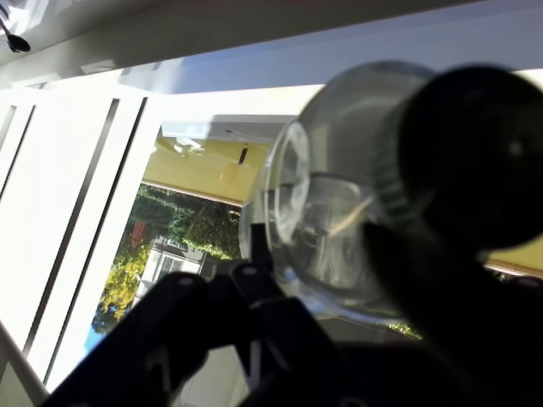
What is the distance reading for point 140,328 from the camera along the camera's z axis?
95mm

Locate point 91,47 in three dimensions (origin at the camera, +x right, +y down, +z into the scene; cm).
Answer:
(-34.4, -29.9, 77.7)

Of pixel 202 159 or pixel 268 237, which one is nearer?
pixel 268 237

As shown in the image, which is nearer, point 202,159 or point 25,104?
point 25,104

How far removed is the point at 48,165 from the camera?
108.2 centimetres

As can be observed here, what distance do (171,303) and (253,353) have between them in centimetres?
2.5

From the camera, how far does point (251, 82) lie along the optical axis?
544 mm

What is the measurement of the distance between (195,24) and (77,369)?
51.7 cm

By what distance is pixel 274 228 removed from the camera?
0.533 feet

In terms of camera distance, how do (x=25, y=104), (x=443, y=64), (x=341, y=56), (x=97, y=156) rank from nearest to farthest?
(x=443, y=64)
(x=341, y=56)
(x=97, y=156)
(x=25, y=104)

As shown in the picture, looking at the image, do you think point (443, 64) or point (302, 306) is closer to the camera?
point (302, 306)

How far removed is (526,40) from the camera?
0.307 metres

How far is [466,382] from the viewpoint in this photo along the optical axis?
0.076 meters

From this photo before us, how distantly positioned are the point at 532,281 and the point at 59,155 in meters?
1.121

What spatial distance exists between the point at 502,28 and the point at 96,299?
0.879 meters

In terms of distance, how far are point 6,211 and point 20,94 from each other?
1.180 ft

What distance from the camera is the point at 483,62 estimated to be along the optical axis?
0.347m

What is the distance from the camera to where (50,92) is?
3.420 feet

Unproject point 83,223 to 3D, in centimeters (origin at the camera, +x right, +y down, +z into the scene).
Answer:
(-41.0, 4.3, 88.4)

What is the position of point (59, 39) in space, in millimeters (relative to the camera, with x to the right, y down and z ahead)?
(-480, -372, 916)

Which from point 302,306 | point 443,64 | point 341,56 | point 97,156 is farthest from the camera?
point 97,156

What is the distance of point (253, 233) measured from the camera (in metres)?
0.153

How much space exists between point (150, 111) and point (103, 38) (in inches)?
8.28
